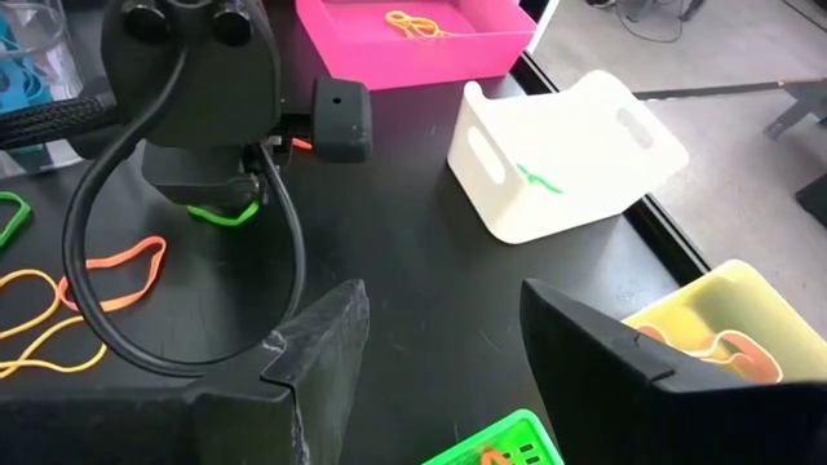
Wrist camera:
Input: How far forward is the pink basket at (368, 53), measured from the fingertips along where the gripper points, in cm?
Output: 35.5 centimetres.
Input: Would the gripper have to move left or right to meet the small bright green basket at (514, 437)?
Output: Right.
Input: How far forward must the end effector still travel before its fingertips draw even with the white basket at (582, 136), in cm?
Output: 37.7 centimetres.
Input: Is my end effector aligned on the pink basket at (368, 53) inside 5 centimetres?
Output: No.
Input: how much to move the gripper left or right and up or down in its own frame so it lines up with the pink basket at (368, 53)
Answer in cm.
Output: Left 5.4 centimetres / up 7.3 centimetres.
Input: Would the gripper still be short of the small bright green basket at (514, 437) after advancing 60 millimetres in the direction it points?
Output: Yes.
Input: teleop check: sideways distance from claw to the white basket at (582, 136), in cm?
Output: Right 17.8 centimetres.
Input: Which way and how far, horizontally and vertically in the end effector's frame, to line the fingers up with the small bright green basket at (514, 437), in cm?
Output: Right 4.9 centimetres / down 14.4 centimetres.
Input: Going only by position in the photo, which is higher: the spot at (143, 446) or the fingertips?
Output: The fingertips.
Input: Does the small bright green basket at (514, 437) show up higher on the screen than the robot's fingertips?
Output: No.
